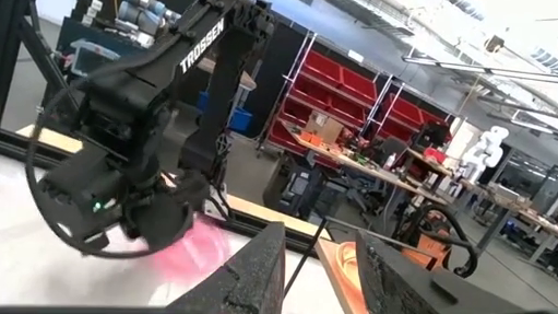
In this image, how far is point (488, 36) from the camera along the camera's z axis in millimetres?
4261

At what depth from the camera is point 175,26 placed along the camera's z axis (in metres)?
0.404

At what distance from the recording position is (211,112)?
549 millimetres

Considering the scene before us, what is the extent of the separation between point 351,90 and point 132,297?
12.889ft

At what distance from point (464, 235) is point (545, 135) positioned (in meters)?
2.682

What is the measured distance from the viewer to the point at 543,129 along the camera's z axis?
188.27 inches

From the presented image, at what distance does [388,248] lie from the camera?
8.3cm

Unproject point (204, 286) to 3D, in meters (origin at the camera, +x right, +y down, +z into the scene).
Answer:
(-0.014, 0.024, 0.065)

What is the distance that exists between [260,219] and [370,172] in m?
2.484

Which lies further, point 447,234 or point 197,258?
point 447,234

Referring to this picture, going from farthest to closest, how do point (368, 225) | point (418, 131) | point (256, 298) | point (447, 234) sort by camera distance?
point (418, 131) → point (368, 225) → point (447, 234) → point (256, 298)

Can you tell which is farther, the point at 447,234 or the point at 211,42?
the point at 447,234

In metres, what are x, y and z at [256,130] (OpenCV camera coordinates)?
(-0.270, -0.305, 4.191)

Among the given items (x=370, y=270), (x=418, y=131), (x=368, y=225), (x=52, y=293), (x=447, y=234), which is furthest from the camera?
(x=418, y=131)

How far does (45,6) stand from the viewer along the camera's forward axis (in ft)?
13.100

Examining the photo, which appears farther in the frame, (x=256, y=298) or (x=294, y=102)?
(x=294, y=102)

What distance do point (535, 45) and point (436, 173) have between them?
192.2 cm

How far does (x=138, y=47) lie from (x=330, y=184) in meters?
1.777

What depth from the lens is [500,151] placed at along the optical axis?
3.200 metres

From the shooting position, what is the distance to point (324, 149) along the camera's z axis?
3.076 m

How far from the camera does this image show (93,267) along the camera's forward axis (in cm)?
44.7

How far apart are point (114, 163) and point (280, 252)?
315 millimetres

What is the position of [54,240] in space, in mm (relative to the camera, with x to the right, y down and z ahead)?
(-298, 110, 460)
